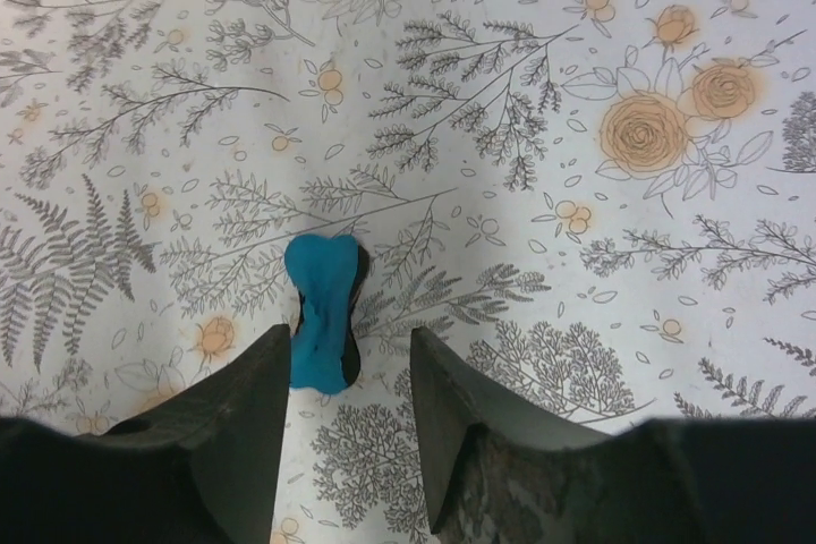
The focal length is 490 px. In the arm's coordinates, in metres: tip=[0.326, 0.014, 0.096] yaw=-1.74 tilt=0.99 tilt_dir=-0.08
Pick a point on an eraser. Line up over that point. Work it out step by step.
Eraser: at (323, 311)
Spot straight below the gripper: (378, 331)
Gap right in the image ≈ -0.023 m
Gap up in the image ≈ 0.009 m
Image right, in the arm's axes = (cos(yaw), sin(yaw)) = (cos(-1.74), sin(-1.74)) = (-0.168, -0.986)
Image up, in the arm's axes = (-sin(yaw), cos(yaw)) = (0.986, -0.168)
Move = gap right * image right + gap up * image up = -0.023 * (-0.168, -0.986) + 0.009 * (0.986, -0.168) = (0.013, 0.021) m
Goal = tip + move = (0.326, 0.014) + (0.013, 0.021) = (0.339, 0.035) m
Distance to move = sqrt(0.013^2 + 0.021^2) = 0.025 m
Lined up before the move (within 0.02 m)? 0.025 >= 0.02, so no
